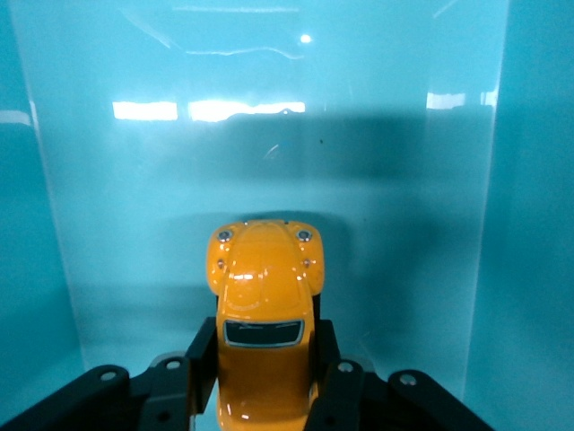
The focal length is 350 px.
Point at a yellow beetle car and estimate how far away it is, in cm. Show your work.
Pixel: (265, 264)
Edge pixels: (217, 325), (314, 325)
Span in pixels = 314 − 217 = 97 px
Actual span ≈ 3.7 cm
Depth = focal length × actual span ÷ span in pixels = 350 × 3.7 ÷ 97 = 13.4 cm
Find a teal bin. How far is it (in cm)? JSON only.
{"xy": [405, 127], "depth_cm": 16.9}
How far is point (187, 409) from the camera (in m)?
0.090
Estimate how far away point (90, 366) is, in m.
0.201
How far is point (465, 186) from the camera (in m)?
0.177
